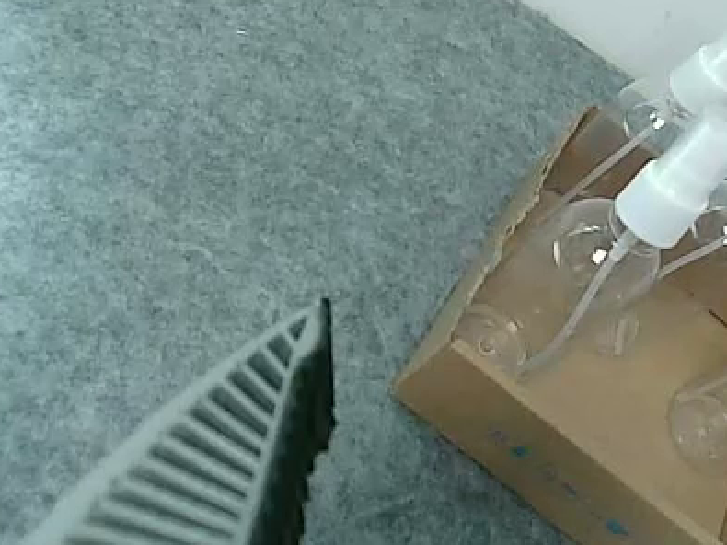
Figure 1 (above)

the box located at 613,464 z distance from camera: 29.1 centimeters.
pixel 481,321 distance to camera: 36.2 centimeters.
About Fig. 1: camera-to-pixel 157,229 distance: 32.8 centimeters.
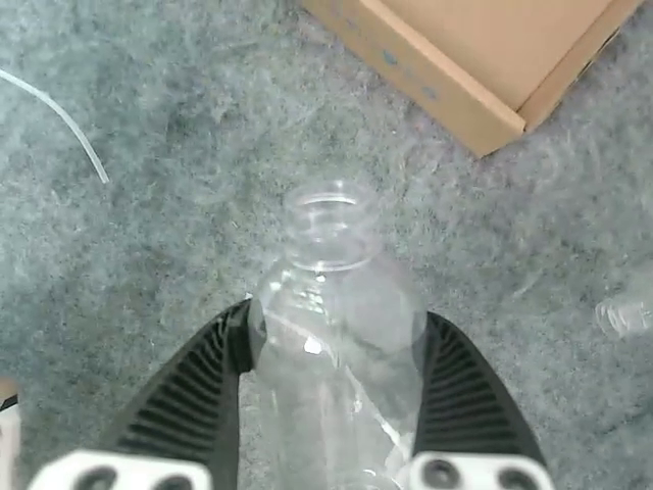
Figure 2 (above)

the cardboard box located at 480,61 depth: 24.0 centimeters.
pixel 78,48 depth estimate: 24.4 centimeters.
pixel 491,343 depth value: 23.5 centimeters.
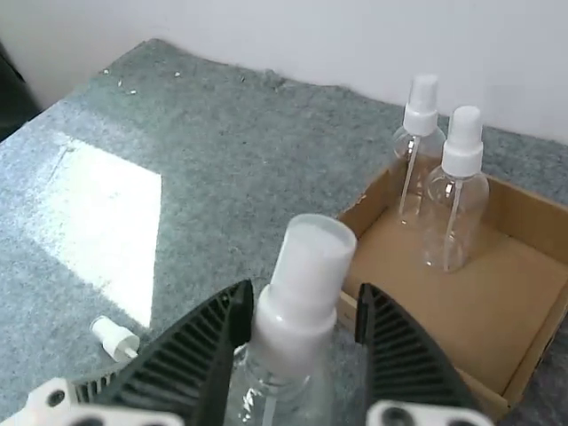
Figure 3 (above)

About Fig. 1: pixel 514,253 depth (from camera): 38.8 centimeters.
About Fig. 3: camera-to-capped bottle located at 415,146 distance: 30.9 centimeters.
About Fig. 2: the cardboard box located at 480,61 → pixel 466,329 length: 13.9 centimeters.
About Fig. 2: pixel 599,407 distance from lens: 23.3 centimeters.
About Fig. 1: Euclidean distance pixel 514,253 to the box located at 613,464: 12.4 centimeters.
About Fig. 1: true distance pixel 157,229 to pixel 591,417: 20.2 centimeters.
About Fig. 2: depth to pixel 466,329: 23.6 centimeters.
